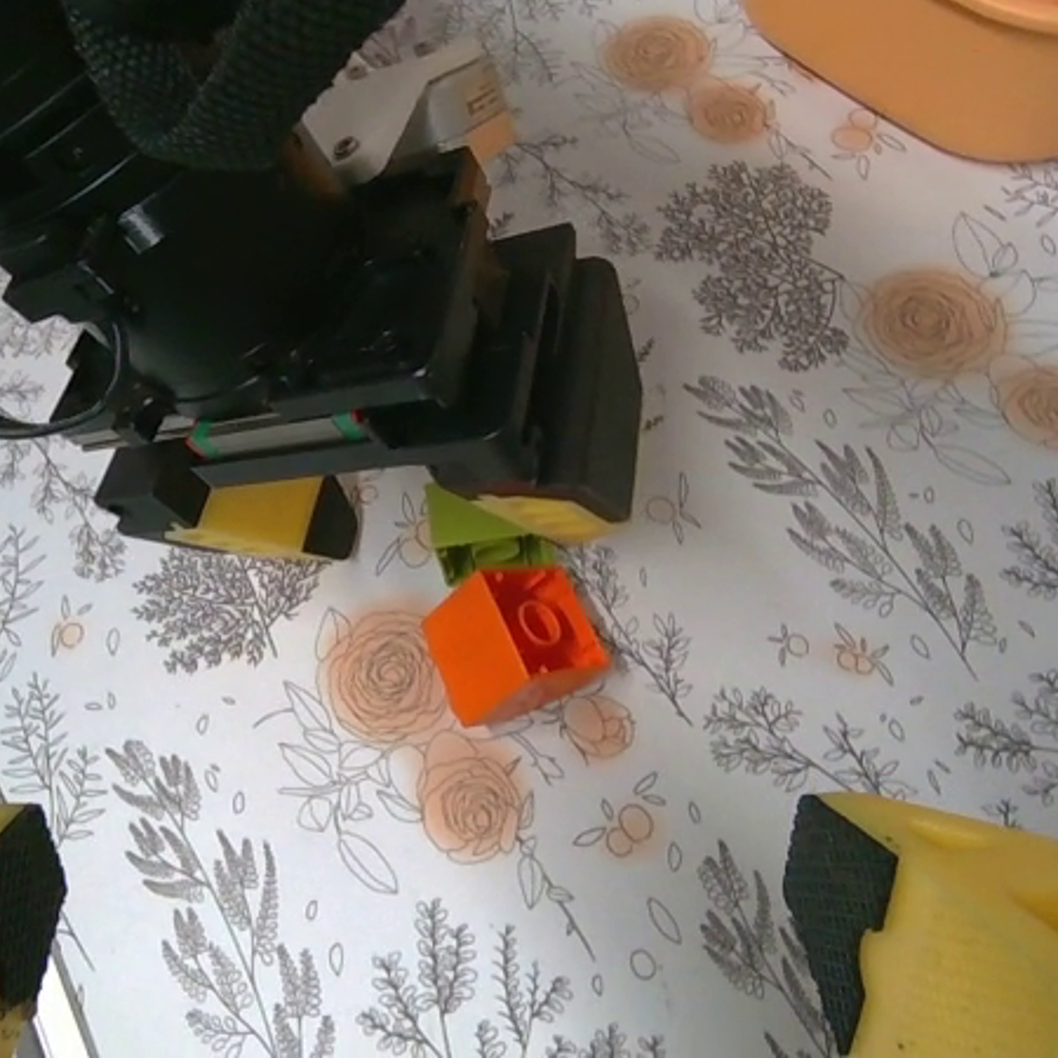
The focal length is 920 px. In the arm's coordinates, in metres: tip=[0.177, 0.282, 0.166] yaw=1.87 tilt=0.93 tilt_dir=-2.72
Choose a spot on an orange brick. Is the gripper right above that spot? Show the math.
Orange brick: at (518, 640)
Going straight down, the gripper lands at: (514, 916)
Gap right in the image ≈ 0.007 m
Gap up in the image ≈ 0.063 m
Image right, in the arm's axes = (cos(yaw), sin(yaw)) = (cos(1.87), sin(1.87)) = (-0.295, 0.956)
Image up, in the arm's axes = (-sin(yaw), cos(yaw)) = (-0.956, -0.295)
Move = gap right · image right + gap up · image up = 0.007 · (-0.295, 0.956) + 0.063 · (-0.956, -0.295) = (-0.062, -0.012) m
New position = tip + move = (0.177, 0.282) + (-0.062, -0.012) = (0.115, 0.270) m
Distance to move = √((-0.062)² + (-0.012)²) = 0.063 m
Lined up (within 0.02 m)? 0.063 ≥ 0.02, so no
